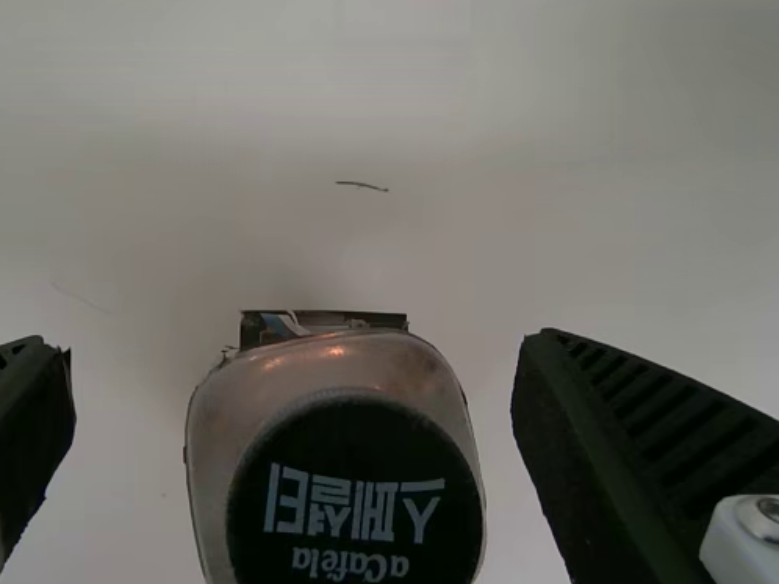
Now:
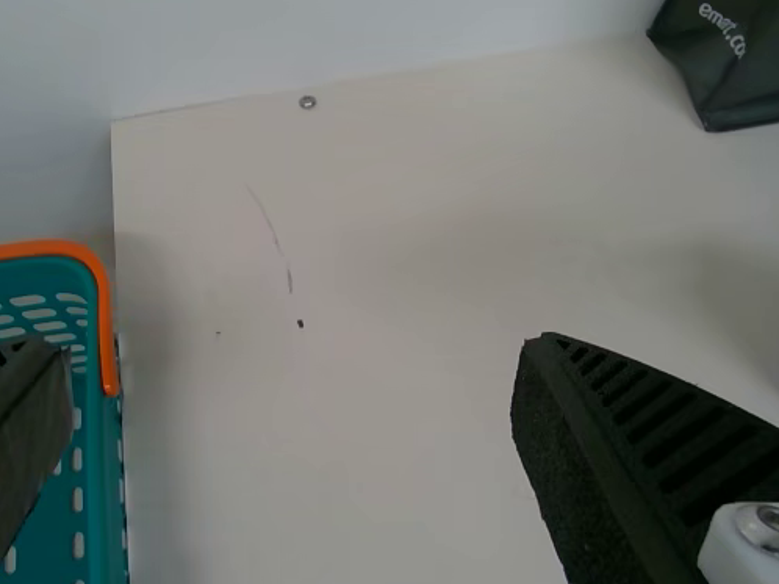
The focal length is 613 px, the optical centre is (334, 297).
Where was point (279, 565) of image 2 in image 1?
out of view
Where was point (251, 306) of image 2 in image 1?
out of view
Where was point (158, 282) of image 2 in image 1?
out of view
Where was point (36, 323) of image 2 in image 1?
out of view
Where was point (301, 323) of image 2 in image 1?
out of view
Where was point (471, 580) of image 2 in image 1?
out of view
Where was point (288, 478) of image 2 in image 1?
out of view
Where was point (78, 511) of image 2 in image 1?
out of view
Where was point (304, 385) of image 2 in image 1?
out of view
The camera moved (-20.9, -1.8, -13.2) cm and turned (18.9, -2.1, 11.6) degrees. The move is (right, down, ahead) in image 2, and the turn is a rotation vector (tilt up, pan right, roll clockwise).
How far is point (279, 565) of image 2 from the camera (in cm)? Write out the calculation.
In image 1: out of view, so can't triangulate
Depth ~ 36.0 cm
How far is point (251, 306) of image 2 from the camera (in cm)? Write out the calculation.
In image 1: out of view, so can't triangulate
Depth ~ 43.8 cm
